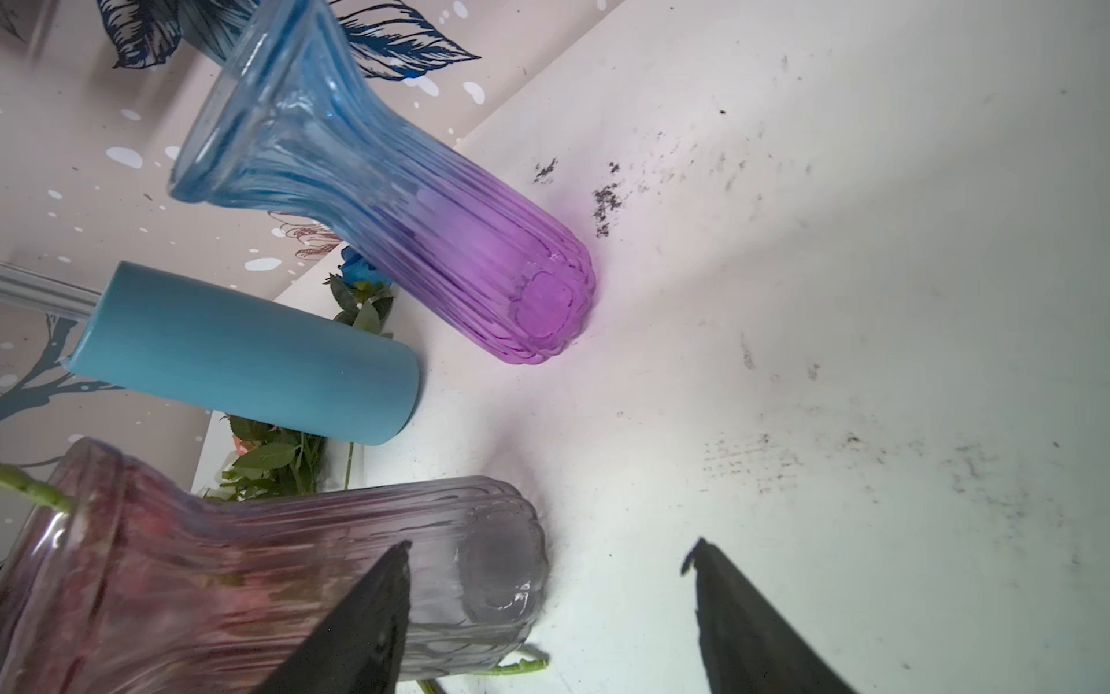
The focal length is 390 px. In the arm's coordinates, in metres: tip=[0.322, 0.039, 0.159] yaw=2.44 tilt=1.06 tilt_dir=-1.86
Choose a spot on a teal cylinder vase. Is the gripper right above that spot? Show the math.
Teal cylinder vase: at (179, 338)
Spot straight below the gripper: (714, 551)
Gap right in the image ≈ -0.258 m
Gap up in the image ≈ 0.117 m
Image right, in the arm's axes = (cos(yaw), sin(yaw)) = (cos(2.44), sin(2.44)) = (-0.764, 0.645)
Image up, in the arm's axes = (-sin(yaw), cos(yaw)) = (-0.645, -0.764)
Move = gap right · image right + gap up · image up = -0.258 · (-0.764, 0.645) + 0.117 · (-0.645, -0.764) = (0.122, -0.256) m
New position = tip + move = (0.322, 0.039) + (0.122, -0.256) = (0.444, -0.217) m
Distance to move = √(0.122² + (-0.256)²) = 0.284 m
Lined up (within 0.02 m)? 0.284 ≥ 0.02, so no
